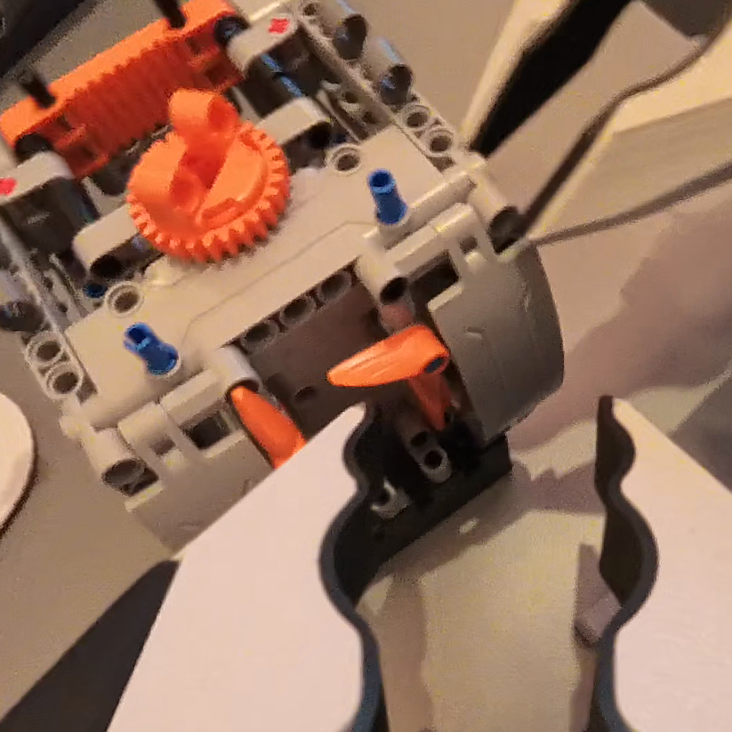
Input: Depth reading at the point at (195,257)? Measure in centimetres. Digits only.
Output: 14.1
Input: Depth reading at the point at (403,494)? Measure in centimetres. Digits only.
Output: 17.9
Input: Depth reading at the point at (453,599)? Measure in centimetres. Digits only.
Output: 19.3
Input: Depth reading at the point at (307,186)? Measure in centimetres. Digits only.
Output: 14.6
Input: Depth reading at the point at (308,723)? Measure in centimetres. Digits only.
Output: 6.8
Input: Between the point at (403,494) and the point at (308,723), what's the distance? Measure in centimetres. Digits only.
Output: 11.2
